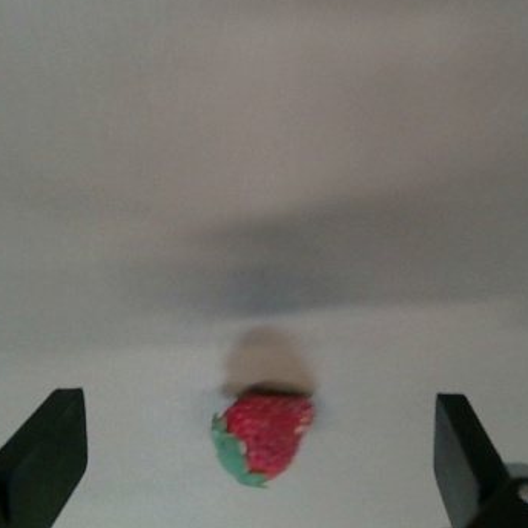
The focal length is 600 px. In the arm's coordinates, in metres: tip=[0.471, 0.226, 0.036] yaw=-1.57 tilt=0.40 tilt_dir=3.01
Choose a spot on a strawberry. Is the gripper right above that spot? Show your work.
Strawberry: at (263, 435)
Where the gripper would land: (277, 307)
Error right in the image ~ -0.005 m
Error up in the image ~ -0.040 m
Image right, in the arm's axes = (cos(yaw), sin(yaw)) = (cos(-1.57), sin(-1.57)) = (0.001, -1.000)
Image up, in the arm's axes = (-sin(yaw), cos(yaw)) = (1.000, 0.001)
Move = error right * image right + error up * image up = -0.005 * (0.001, -1.000) + (-0.040) * (1.000, 0.001) = (-0.040, 0.005) m
New position = tip + move = (0.471, 0.226) + (-0.040, 0.005) = (0.431, 0.231) m
Distance to move = sqrt((-0.040)**2 + 0.005**2) = 0.040 m
Lined up (within 0.02 m)? 0.040 >= 0.02, so no
